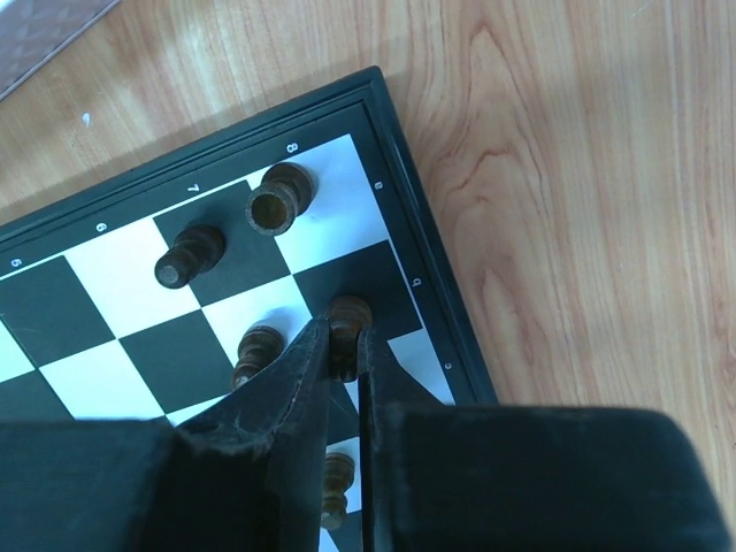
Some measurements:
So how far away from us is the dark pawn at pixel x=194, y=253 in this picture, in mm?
151 millimeters
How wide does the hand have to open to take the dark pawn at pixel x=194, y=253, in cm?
1.3 centimeters
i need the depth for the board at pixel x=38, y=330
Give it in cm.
17.9 centimeters
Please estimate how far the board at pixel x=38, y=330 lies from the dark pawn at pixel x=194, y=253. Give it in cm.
7.8 centimeters
